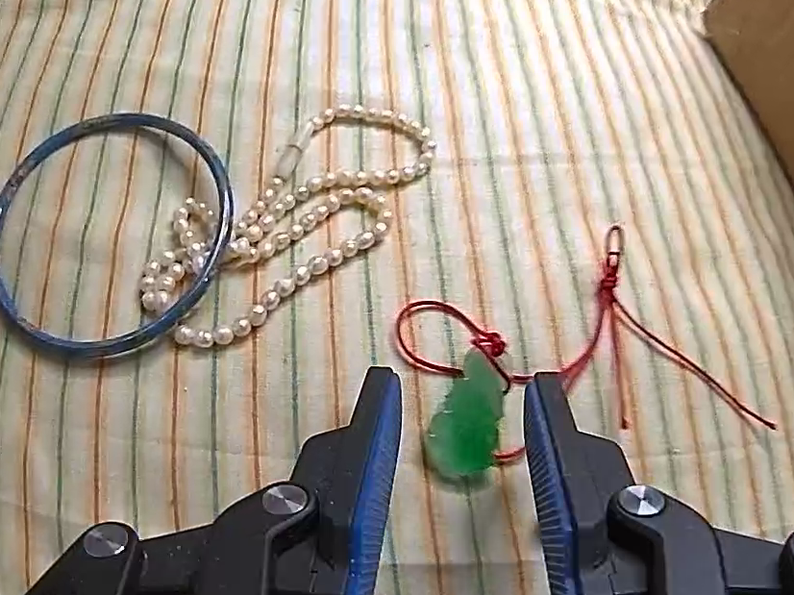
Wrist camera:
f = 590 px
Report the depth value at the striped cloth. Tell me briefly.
Maybe 8.0 inches.
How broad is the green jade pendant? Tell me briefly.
About 0.6 inches, judging by the image.
